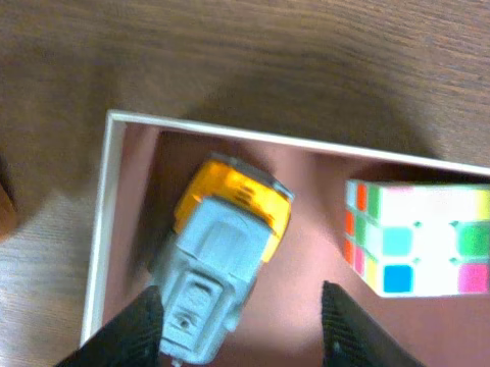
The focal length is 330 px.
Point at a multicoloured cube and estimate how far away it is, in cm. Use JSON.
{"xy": [418, 225], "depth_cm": 16.2}
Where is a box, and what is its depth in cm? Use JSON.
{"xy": [282, 334], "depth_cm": 22.9}
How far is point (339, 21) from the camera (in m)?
0.210
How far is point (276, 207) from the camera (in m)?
0.171
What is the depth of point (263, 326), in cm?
22.9
